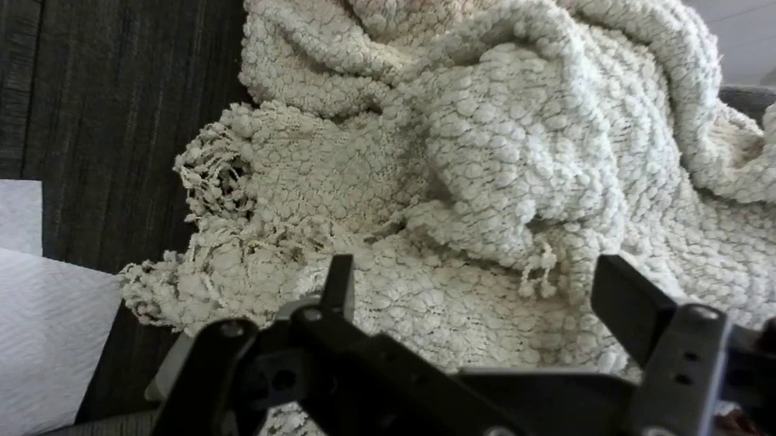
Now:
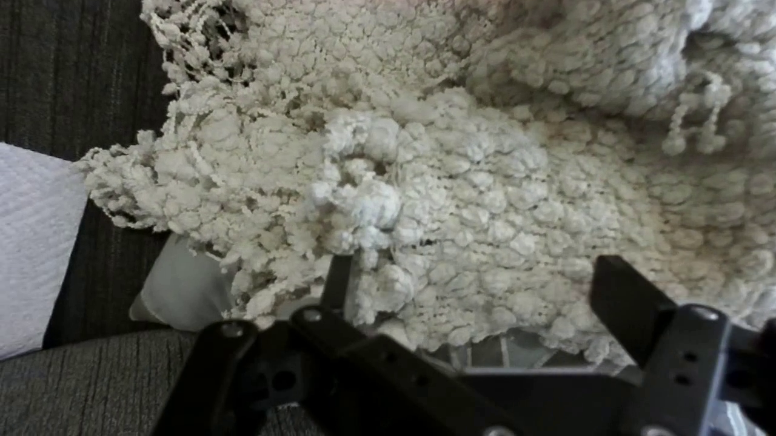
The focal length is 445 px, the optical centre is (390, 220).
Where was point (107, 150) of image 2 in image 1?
[139, 265]
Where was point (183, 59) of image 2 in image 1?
[202, 196]
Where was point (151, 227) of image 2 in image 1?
[170, 328]
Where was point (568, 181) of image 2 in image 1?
[454, 315]
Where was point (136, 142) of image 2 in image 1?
[162, 259]
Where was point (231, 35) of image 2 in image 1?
[239, 178]
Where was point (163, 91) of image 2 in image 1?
[186, 219]
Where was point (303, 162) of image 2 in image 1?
[284, 289]
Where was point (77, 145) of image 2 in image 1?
[117, 261]
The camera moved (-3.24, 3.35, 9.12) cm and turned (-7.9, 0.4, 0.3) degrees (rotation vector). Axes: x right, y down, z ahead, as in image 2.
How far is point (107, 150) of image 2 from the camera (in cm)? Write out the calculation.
In image 1: (139, 265)
Lens distortion: small
With the camera's turn undone = (139, 265) rotated by (7.9, -0.4, -0.3) degrees = (136, 205)
Shift in y = 205 − 150 = 55 px
Pixels from centre = 205 − 220 = -15 px
Depth = (focal length × move down − pixels from centre × move ahead) / shift = (445 × 3.35 − (-15) × 9.12) / 55 = (1490.75 − (-136.8)) / 55 = 1627.55 / 55 = 29.6 cm
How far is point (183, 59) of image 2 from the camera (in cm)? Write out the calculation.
In image 1: (202, 196)
Lens distortion: small
With the camera's turn undone = (202, 196) rotated by (7.9, -0.4, -0.3) degrees = (195, 134)
Shift in y = 134 − 59 = 75 px
Pixels from centre = 134 − 220 = -86 px
Depth = (focal length × move down − pixels from centre × move ahead) / shift = (445 × 3.35 − (-86) × 9.12) / 75 = (1490.75 − (-784.32)) / 75 = 2275.07 / 75 = 30.3 cm
